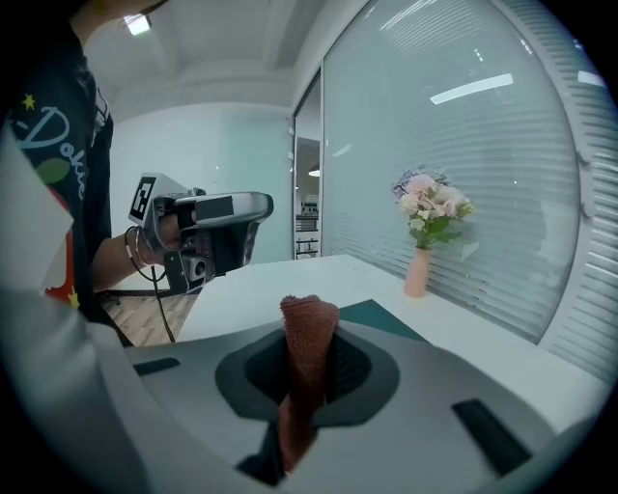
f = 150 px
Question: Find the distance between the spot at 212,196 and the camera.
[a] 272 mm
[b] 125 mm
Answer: [b]

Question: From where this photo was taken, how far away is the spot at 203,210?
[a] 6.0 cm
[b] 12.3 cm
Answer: [b]

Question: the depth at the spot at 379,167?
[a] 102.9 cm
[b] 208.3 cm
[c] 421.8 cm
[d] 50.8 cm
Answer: [d]

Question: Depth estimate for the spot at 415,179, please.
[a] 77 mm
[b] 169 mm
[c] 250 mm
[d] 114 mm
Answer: [c]

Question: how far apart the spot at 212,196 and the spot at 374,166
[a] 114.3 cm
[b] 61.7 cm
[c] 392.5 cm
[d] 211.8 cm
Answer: [b]

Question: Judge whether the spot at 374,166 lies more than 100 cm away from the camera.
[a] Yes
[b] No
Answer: [b]

